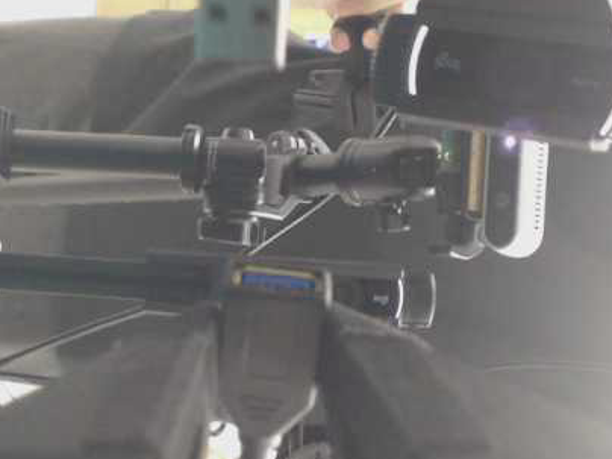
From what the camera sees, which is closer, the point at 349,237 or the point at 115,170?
the point at 115,170

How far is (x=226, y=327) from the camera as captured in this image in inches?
6.17

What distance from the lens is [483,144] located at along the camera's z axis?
51.5 cm

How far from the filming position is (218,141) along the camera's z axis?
579 mm

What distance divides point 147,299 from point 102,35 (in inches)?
20.95

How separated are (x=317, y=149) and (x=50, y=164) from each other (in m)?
0.174

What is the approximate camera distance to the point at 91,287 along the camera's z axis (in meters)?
0.524

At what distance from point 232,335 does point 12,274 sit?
0.404 m

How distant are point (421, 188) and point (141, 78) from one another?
478 millimetres

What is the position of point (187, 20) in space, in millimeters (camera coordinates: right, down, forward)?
(-122, -214, 989)

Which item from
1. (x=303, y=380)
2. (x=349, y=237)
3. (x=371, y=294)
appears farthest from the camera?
(x=349, y=237)

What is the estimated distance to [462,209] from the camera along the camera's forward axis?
1.712 ft

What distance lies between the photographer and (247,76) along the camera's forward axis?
3.003 ft

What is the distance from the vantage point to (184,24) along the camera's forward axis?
97.9 cm

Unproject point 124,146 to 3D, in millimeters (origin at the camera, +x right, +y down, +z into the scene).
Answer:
(-109, -50, 575)

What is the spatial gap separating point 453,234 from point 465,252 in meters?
0.012

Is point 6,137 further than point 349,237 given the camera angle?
No

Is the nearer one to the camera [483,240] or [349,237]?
[483,240]

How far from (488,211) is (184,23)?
0.553 meters

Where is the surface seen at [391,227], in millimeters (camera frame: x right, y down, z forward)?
(51, -1, 579)

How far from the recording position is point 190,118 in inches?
36.25

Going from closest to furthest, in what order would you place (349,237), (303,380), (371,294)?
1. (303,380)
2. (371,294)
3. (349,237)

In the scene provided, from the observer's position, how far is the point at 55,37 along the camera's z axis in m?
0.988
